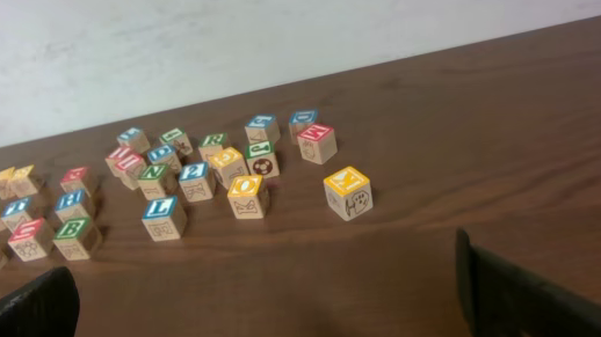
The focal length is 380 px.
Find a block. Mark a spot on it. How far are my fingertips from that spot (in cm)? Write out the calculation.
Where the fingertips would meet: pixel (254, 291), depth ≈ 9.5 cm
Block: pixel (347, 188), depth ≈ 32.2 cm
Forward = object depth − fingertip depth = 32.2 − 9.5 = 22.7 cm
Right of the fingertips ≈ 7.9 cm
Down from the fingertips ≈ -0.5 cm
Distance = √(forward² + right² + down²) = √(22.7² + 7.9² + (-0.5)²) = 24.0 cm
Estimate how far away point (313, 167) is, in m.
0.409
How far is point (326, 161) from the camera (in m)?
0.412
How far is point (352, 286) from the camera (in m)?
0.276
